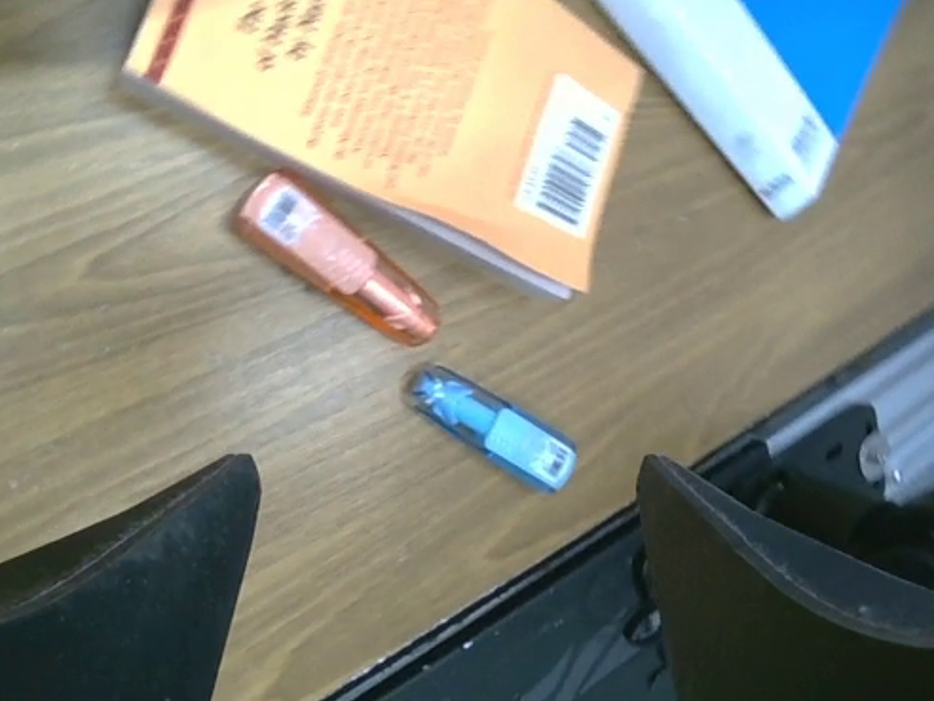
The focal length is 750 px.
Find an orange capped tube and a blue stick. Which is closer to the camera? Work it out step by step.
Orange capped tube: at (335, 257), depth ≈ 26.4 cm
Blue stick: at (494, 426), depth ≈ 30.8 cm
Compare the depths: 26.4 < 30.8
Answer: orange capped tube
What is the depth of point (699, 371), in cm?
38.4
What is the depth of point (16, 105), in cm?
22.0
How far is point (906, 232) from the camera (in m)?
0.462
